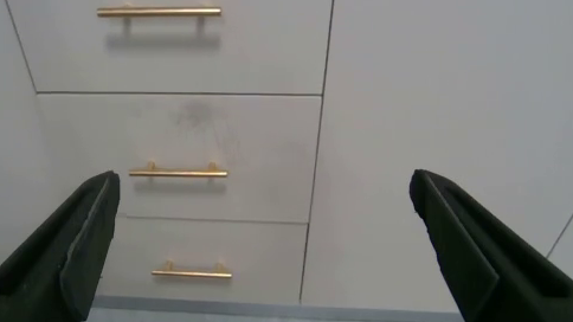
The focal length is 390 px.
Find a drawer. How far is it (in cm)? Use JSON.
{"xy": [252, 50], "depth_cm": 49.9}
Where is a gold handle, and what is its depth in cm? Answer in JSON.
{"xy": [149, 172], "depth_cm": 61.4}
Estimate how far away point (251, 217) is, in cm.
67.0
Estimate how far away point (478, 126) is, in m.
0.539
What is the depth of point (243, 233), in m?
0.696
